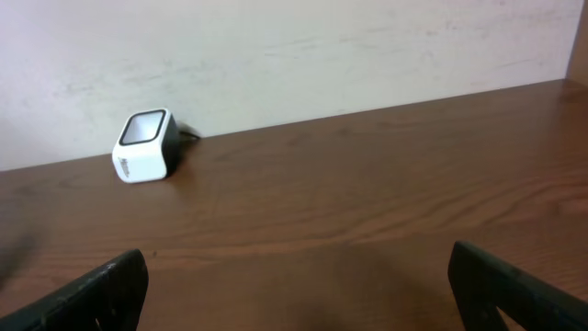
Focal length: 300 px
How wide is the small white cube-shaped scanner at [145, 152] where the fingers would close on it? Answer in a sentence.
For the small white cube-shaped scanner at [145, 152], the width is 108 millimeters.
